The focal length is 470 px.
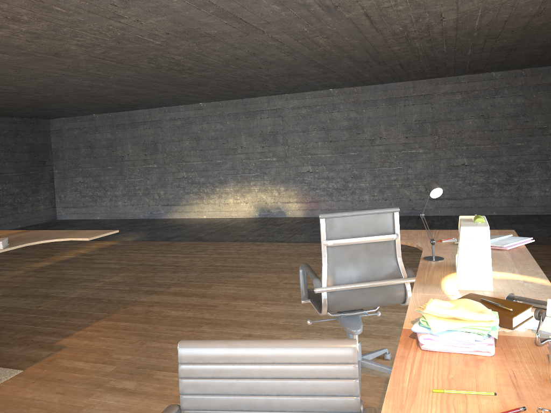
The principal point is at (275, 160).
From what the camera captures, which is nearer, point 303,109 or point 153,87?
point 153,87

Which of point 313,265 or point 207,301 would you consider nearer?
point 207,301

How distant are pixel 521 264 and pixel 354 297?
0.83 meters

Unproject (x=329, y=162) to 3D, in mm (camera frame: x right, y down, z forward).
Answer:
(1107, 36, 9718)

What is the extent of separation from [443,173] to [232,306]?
19.7ft

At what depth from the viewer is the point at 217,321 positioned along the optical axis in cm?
387

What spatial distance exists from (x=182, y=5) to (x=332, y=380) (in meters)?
3.11

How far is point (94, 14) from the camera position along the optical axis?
372cm

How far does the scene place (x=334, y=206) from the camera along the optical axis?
9723mm

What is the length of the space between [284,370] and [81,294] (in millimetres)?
4256

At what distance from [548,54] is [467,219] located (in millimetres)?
6153

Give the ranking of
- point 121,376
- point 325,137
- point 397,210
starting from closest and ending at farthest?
point 397,210 < point 121,376 < point 325,137

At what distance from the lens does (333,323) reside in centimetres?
366

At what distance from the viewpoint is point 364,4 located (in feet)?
12.9

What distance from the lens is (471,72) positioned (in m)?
8.48

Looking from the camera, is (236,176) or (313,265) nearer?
(313,265)

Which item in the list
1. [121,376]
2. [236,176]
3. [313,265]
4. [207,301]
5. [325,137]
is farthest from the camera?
[236,176]

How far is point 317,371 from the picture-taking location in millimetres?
1223

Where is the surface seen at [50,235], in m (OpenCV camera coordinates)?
(-1.99, 0.66, 4.20)

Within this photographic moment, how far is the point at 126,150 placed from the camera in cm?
1144

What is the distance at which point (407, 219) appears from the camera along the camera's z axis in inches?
346

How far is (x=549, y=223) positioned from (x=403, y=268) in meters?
6.15

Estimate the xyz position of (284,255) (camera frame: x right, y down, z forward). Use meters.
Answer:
(0.11, 1.22, 6.10)
